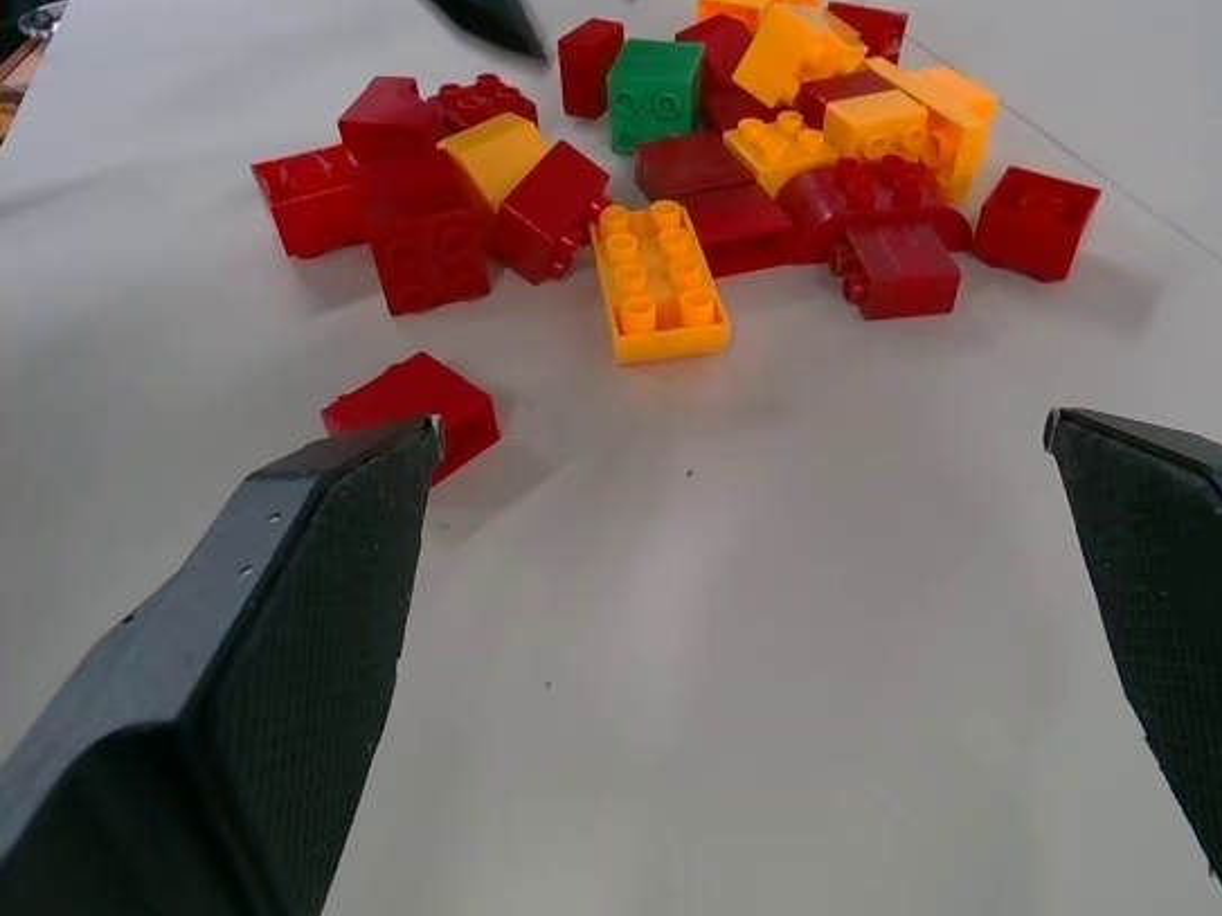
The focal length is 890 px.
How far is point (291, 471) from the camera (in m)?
0.077
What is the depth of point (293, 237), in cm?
27.4
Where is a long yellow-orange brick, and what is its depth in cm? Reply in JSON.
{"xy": [660, 277], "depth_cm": 25.5}
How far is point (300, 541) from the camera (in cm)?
6.8
